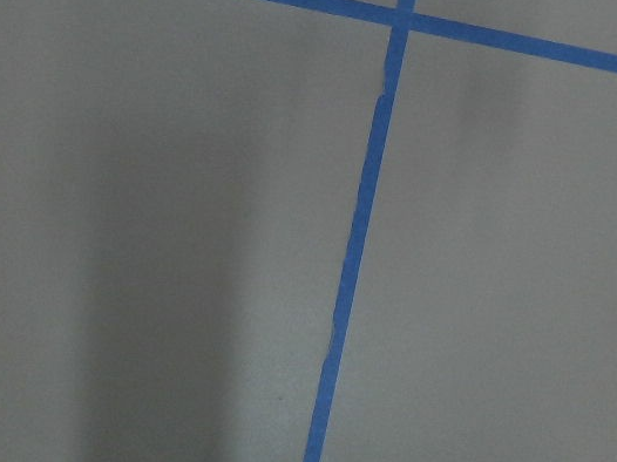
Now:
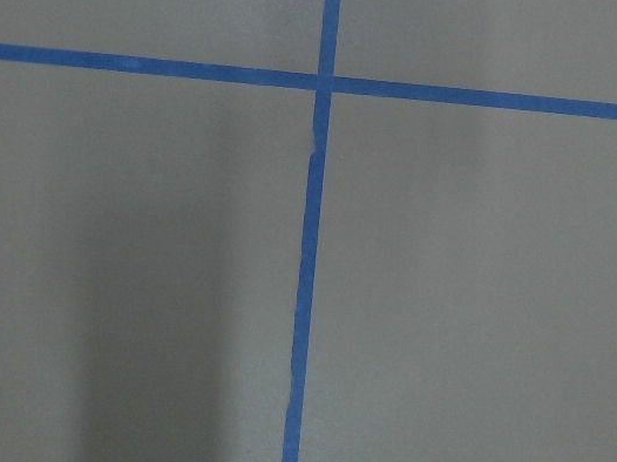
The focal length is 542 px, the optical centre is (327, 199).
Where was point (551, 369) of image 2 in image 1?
[602, 350]
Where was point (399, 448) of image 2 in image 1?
[434, 411]
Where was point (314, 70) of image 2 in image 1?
[393, 4]
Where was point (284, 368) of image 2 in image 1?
[326, 318]
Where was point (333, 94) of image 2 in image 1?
[410, 32]
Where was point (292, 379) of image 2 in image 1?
[333, 330]
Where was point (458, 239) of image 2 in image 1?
[524, 204]
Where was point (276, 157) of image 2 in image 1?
[340, 96]
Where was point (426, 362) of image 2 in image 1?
[473, 329]
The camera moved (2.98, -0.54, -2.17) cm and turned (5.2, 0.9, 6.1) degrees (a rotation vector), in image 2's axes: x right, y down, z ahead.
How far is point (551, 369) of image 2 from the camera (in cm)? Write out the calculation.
Match in image 1: (602, 350)
Lens distortion: small
With the camera's turn undone = (602, 350) rotated by (-5.2, -0.9, -6.1) degrees = (616, 372)
Parallax in x = 616 - 551 = 65 px
Pixels from centre = 616 - 327 = 289 px
Depth = (focal length × move right - pixels from centre × move ahead) / parallax = (542 × 2.98 - 289 × (-2.17)) / 65 = (1615.16 - (-627.13)) / 65 = 2242.29 / 65 = 34.5 cm
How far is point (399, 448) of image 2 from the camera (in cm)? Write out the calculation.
Match in image 1: (434, 411)
Lens distortion: small
With the camera's turn undone = (434, 411) rotated by (-5.2, -0.9, -6.1) degrees = (455, 456)
Parallax in x = 455 - 399 = 56 px
Pixels from centre = 455 - 327 = 128 px
Depth = (focal length × move right - pixels from centre × move ahead) / parallax = (542 × 2.98 - 128 × (-2.17)) / 56 = (1615.16 - (-277.76)) / 56 = 1892.92 / 56 = 33.8 cm
